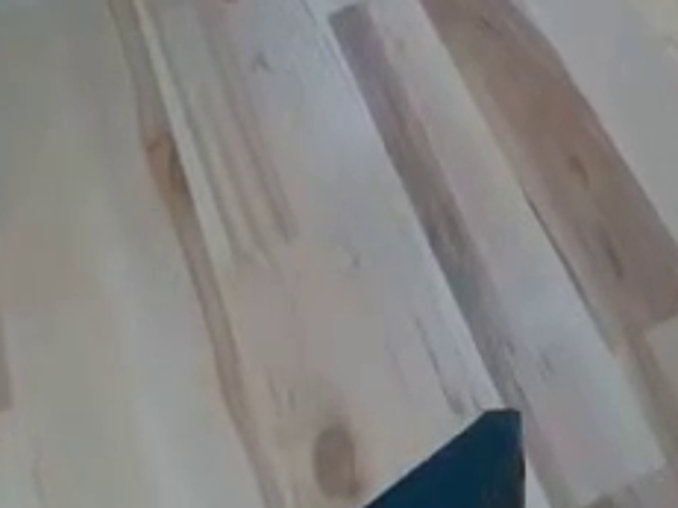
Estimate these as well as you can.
Out of the spot at pixel [632, 459] and the spot at pixel [465, 488], the one further from the camera is the spot at pixel [632, 459].
Out of the spot at pixel [206, 480] and the spot at pixel [224, 171], the one further from the camera is the spot at pixel [224, 171].
The straight-line distance between the spot at pixel [327, 19] and the spot at pixel [224, 171] is 4 inches.
In this image, the depth of the spot at pixel [503, 83] is roughly 17 inches.
The distance of the spot at pixel [632, 459] from the spot at pixel [503, 83] is about 7 inches.
The distance between the lens and the spot at pixel [233, 139] is 19 inches.
The spot at pixel [327, 19] has a depth from the camera of 19 inches.
The actual distance between the spot at pixel [465, 488] and the spot at pixel [206, 480] is close to 12 inches.
